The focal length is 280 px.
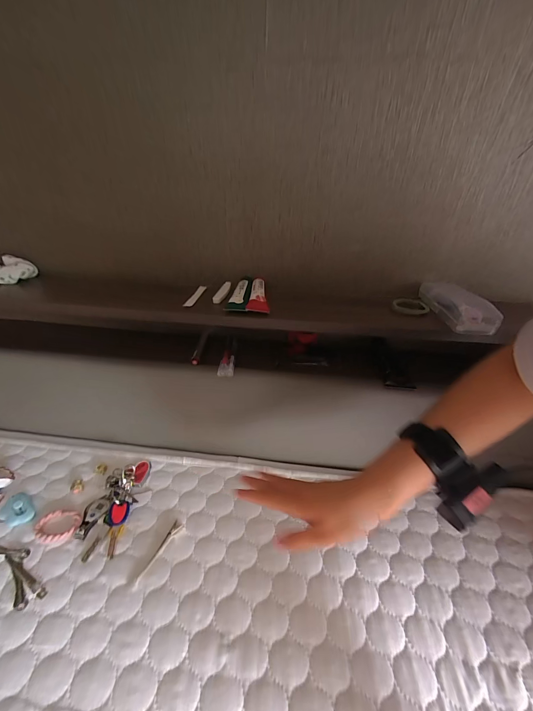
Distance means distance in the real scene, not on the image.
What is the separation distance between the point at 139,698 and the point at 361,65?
0.734m

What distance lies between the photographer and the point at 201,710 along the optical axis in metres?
0.265

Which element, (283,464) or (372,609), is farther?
(283,464)

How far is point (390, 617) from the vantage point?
322 mm

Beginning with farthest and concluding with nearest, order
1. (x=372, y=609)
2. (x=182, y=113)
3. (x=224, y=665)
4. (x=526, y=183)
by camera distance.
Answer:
1. (x=182, y=113)
2. (x=526, y=183)
3. (x=372, y=609)
4. (x=224, y=665)

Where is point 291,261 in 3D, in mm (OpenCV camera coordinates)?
(43, -160, 471)

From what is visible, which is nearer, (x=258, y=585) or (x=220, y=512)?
(x=258, y=585)

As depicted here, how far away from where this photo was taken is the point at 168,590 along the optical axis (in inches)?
13.39

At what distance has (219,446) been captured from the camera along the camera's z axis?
0.502 meters

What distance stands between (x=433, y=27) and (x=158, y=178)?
0.384 meters

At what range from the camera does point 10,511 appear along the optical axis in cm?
39.8

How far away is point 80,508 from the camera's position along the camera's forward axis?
414 millimetres

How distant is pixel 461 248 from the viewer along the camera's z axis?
429 mm

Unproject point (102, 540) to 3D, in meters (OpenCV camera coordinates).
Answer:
(-0.225, 0.255, 0.377)

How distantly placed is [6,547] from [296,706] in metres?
0.401

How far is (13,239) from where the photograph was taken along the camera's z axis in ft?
1.625

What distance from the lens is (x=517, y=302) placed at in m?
0.448

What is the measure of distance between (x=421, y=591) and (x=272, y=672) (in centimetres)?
19.8

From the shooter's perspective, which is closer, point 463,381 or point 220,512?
point 463,381

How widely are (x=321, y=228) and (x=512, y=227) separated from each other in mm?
277

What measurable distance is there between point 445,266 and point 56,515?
70.6 centimetres

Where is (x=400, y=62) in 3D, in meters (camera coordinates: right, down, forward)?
(0.162, -0.354, 0.334)

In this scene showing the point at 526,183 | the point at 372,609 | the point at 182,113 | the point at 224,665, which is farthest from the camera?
the point at 182,113
